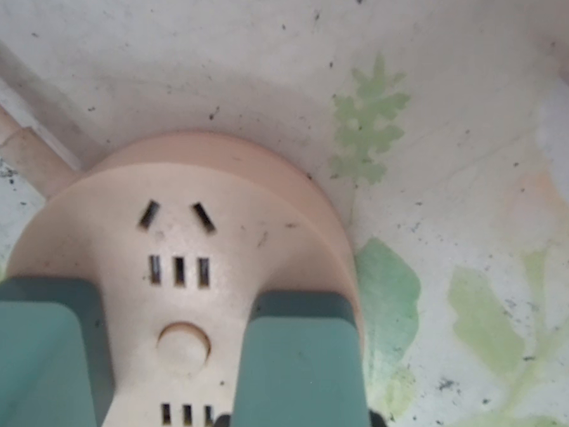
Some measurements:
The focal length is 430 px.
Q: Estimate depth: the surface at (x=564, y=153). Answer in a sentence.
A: The distance between the lens and the surface at (x=564, y=153) is 12.1 cm.
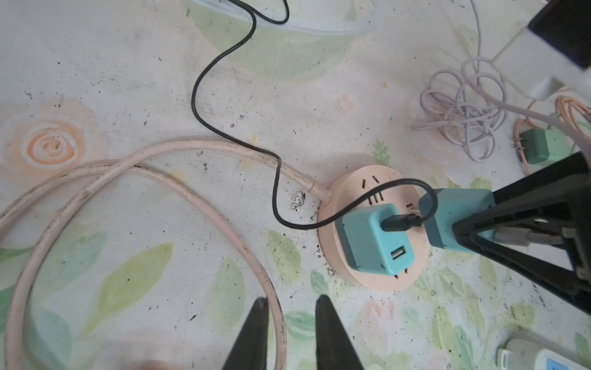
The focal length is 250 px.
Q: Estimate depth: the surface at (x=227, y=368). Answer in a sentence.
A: The distance between the lens and the surface at (x=227, y=368) is 6.7 cm.
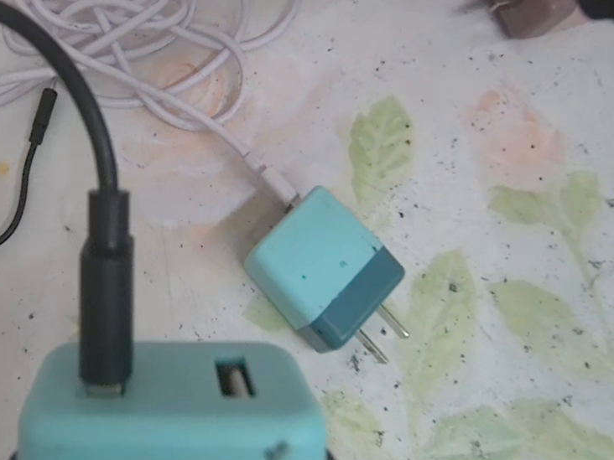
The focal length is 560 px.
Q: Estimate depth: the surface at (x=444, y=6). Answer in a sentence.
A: The distance between the lens and the surface at (x=444, y=6) is 29.8 cm.
